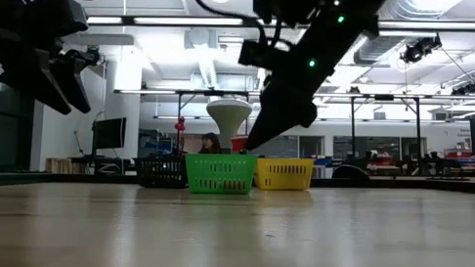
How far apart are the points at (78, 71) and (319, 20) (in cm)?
33.2
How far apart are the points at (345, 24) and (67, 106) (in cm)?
34.5
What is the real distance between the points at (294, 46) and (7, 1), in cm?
35.7
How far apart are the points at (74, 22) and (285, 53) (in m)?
0.269
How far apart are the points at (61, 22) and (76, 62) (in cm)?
6.2
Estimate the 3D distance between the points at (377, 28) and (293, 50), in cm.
9.8
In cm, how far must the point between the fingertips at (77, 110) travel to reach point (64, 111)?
2.5
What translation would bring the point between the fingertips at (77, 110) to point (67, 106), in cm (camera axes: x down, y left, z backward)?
-0.2, -0.1, 2.6
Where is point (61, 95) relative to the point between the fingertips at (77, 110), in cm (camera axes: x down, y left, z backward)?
-1.5, 0.6, 3.0
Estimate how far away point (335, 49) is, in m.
0.379
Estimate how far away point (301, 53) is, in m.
0.385
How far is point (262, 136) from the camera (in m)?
0.419
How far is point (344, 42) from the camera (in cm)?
37.8
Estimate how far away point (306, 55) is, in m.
0.383
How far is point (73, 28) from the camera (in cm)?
42.2
